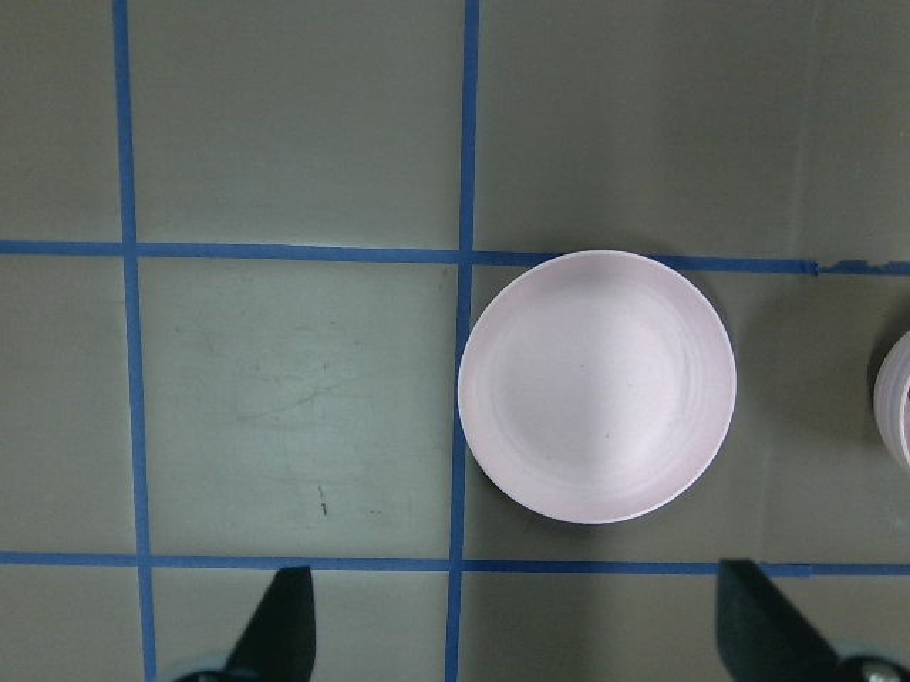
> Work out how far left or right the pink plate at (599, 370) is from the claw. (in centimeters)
right by 9.2 centimeters
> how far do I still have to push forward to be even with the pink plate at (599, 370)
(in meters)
approx. 0.334 meters
